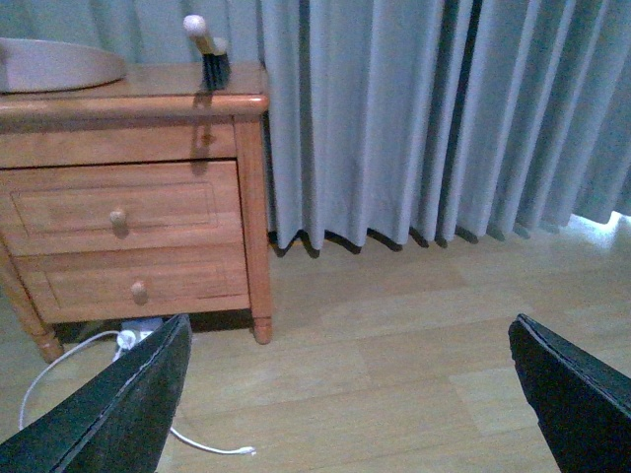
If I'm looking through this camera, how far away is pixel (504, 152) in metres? About 0.991 meters
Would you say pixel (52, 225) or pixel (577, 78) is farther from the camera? Pixel (577, 78)
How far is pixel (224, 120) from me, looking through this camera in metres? About 0.566 meters
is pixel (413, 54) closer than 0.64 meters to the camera No
